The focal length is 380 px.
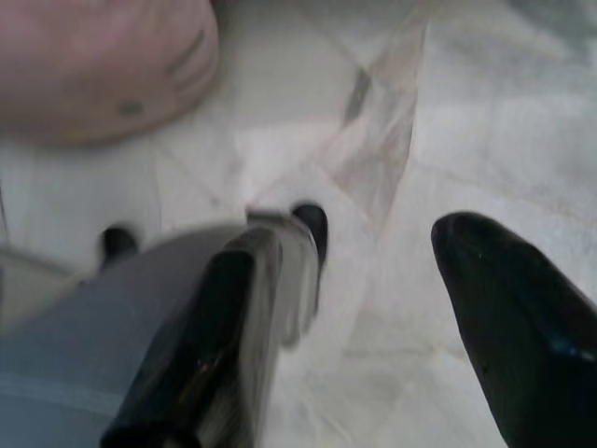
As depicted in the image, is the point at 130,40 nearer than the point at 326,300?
Yes

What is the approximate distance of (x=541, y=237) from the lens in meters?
0.622

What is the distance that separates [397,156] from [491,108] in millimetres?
169

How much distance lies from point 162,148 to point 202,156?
0.067m

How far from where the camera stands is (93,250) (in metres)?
0.641

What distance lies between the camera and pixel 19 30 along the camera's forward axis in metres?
0.356

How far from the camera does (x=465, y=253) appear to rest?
8.3 cm

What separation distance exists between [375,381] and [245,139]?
45.3 centimetres

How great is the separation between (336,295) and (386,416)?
224 mm

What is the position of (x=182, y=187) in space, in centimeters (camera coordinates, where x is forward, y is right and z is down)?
(62.9, -19.1, -5.1)

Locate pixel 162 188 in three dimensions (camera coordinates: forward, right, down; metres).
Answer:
(0.630, -0.224, -0.049)

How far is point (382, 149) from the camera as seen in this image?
616 mm

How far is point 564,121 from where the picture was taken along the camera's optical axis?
0.612 meters

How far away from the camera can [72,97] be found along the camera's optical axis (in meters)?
0.447

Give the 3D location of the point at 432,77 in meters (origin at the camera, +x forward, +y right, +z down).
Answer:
(0.612, 0.217, -0.227)

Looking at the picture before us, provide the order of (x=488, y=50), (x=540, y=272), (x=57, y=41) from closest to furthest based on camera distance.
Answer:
(x=540, y=272) < (x=57, y=41) < (x=488, y=50)

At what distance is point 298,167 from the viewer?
0.618 metres

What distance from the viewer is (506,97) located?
613mm

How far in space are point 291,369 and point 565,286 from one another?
24.28 inches

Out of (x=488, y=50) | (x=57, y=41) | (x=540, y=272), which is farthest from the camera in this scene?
(x=488, y=50)

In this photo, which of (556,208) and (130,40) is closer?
(130,40)

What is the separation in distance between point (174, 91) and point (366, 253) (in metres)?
0.377

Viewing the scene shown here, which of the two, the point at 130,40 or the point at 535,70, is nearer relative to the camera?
the point at 130,40
